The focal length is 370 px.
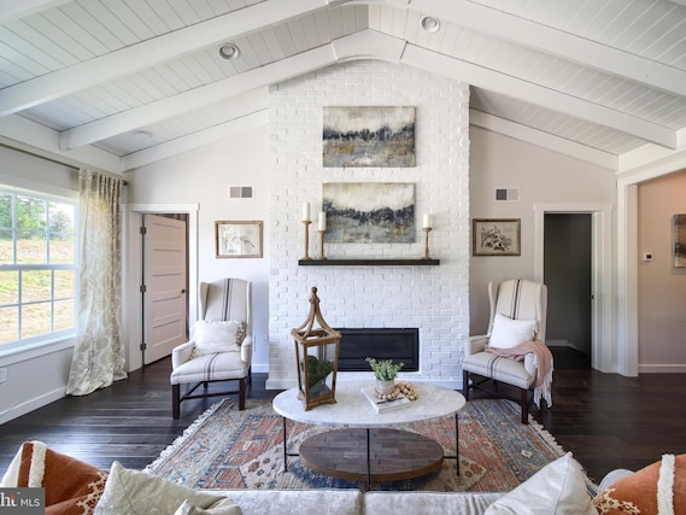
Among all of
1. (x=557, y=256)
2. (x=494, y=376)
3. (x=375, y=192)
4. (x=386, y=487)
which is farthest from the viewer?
(x=557, y=256)

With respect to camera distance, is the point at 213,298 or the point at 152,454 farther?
the point at 213,298

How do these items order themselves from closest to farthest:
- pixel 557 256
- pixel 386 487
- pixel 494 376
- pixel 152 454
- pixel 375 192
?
pixel 386 487 → pixel 152 454 → pixel 494 376 → pixel 375 192 → pixel 557 256

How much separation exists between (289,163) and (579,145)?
3.32 m

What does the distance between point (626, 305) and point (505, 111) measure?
261cm

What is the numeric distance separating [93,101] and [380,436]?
369 centimetres

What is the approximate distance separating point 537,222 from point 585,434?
2368 mm

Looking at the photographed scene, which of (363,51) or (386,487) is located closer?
(386,487)

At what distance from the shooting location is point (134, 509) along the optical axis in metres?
0.87

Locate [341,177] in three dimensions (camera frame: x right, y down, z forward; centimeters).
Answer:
(-1, -85, 393)

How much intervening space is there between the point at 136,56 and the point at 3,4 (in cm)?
81

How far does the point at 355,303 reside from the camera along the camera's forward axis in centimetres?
392

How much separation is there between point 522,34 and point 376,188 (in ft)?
5.89

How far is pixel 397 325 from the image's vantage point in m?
3.90

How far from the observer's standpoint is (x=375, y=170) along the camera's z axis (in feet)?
12.9

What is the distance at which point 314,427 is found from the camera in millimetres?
2874

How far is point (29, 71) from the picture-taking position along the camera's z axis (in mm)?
2741

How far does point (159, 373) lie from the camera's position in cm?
436

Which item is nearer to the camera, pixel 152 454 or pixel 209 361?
pixel 152 454

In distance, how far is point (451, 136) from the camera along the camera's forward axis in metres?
3.90

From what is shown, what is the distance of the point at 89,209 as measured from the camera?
386 cm

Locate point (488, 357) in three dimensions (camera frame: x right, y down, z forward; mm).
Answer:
(1345, 923, 3365)

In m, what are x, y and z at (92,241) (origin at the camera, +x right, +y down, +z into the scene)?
(-2.63, -0.16, 3.89)
